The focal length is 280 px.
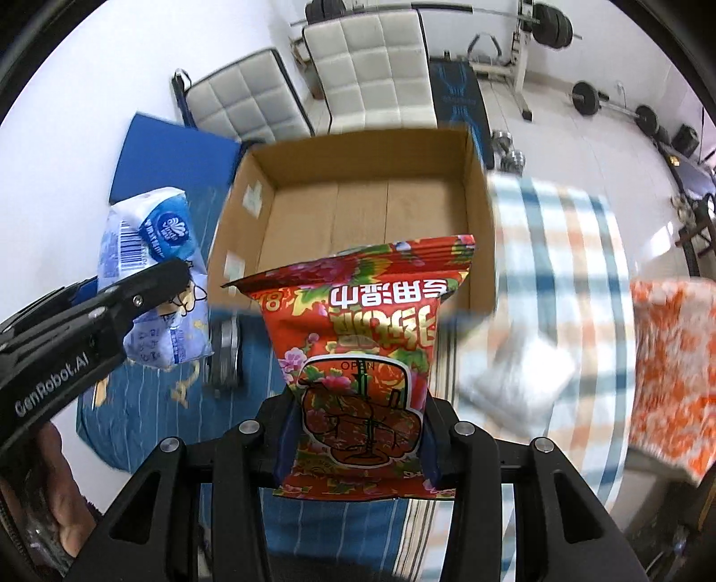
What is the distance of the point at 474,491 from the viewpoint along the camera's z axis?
0.166 feet

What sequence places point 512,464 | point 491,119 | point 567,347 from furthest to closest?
point 491,119 → point 567,347 → point 512,464

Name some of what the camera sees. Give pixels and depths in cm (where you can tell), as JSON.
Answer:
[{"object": "red flowered snack bag", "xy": [363, 354], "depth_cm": 8.4}, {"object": "orange patterned cushion", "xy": [671, 367]}, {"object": "plaid blanket", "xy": [564, 251], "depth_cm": 30.9}, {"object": "black packet", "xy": [224, 354], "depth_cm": 38.4}, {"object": "white pouch", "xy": [515, 381], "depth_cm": 25.4}]

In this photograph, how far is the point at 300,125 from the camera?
0.795 metres

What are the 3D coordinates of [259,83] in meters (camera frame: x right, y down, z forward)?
(-0.305, -0.700, 0.624)

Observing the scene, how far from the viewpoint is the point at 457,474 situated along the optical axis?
0.204 feet

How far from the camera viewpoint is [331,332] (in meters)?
0.085

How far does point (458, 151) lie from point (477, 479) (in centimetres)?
37.8

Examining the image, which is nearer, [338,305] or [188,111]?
[338,305]

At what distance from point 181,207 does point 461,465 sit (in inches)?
6.05

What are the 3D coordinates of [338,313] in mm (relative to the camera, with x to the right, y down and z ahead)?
(-5, 3, 83)

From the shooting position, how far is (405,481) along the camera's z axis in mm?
95

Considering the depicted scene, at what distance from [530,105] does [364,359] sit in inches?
81.11

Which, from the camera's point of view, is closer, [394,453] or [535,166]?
[394,453]

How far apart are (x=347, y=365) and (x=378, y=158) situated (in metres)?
0.358

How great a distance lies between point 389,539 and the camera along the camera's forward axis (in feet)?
0.893

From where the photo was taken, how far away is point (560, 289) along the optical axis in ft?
0.980

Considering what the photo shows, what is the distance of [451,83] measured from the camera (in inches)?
43.32
